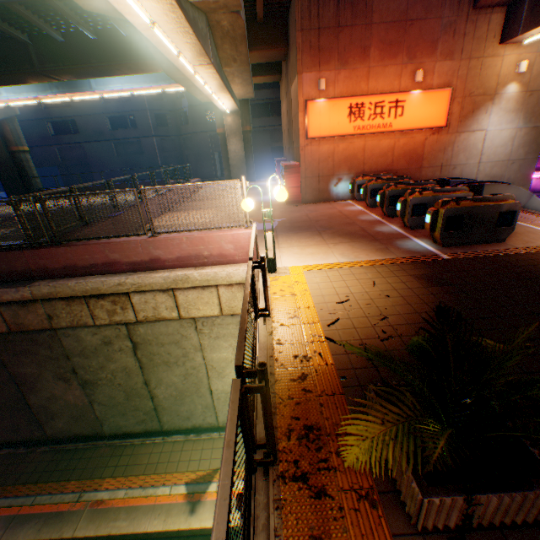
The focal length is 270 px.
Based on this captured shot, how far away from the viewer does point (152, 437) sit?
9477 mm

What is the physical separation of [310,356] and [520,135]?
676 inches

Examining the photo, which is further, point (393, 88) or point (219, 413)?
point (393, 88)

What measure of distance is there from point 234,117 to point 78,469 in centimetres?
2582

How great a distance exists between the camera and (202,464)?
8648mm

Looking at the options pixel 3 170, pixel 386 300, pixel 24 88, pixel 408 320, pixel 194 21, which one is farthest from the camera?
pixel 3 170

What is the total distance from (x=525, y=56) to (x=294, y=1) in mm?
10643

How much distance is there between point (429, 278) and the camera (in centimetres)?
580

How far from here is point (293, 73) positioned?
44.6ft

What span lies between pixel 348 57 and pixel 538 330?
42.8 ft

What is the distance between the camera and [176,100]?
3528cm

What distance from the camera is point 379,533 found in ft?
6.83

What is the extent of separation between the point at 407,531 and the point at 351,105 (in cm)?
1453

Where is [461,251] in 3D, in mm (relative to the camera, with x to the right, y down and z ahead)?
(4977, -492, 7000)

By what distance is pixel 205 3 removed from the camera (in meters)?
8.17

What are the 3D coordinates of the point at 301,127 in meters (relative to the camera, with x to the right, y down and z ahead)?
(1.53, -6.88, 13.07)

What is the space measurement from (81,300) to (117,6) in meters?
7.34

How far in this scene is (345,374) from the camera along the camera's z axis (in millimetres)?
3562

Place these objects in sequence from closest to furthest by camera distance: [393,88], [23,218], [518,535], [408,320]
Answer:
[518,535] → [408,320] → [23,218] → [393,88]

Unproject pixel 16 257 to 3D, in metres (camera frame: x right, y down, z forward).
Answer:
(-6.60, -0.32, 7.03)

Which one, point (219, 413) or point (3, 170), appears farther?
point (3, 170)

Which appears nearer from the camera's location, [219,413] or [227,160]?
[219,413]

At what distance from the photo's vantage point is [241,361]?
2.30 meters
